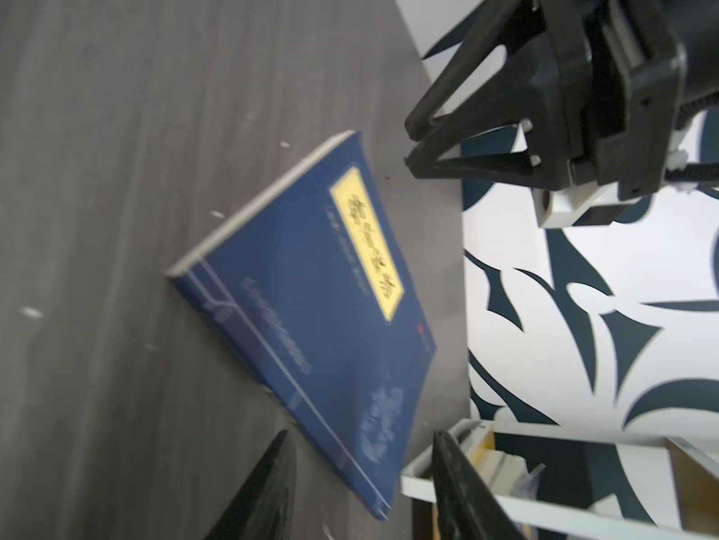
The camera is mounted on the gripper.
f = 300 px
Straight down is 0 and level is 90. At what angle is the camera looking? 59 deg
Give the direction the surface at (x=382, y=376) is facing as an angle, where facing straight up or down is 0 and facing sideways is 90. 2 deg
